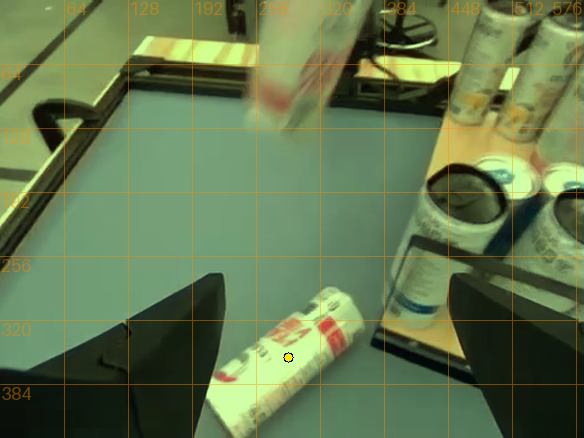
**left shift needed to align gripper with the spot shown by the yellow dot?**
Yes

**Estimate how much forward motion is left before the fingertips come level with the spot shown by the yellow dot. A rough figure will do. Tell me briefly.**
0.18 m along the approach axis.

